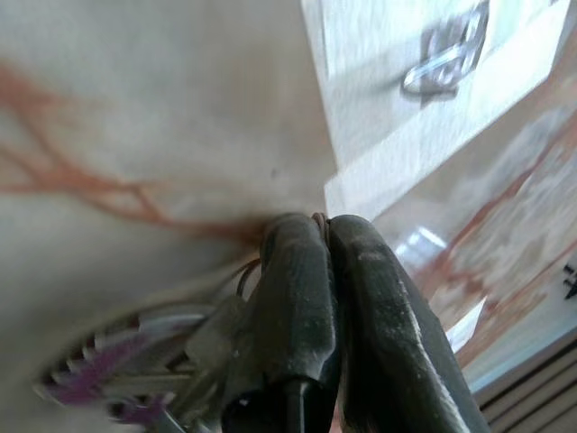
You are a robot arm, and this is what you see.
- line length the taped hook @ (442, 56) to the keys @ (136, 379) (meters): 0.13
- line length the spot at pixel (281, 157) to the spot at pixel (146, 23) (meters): 0.04
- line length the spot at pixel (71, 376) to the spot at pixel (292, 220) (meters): 0.07
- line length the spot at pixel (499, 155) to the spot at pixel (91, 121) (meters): 0.17
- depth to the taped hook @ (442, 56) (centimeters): 10
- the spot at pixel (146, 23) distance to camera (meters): 0.06
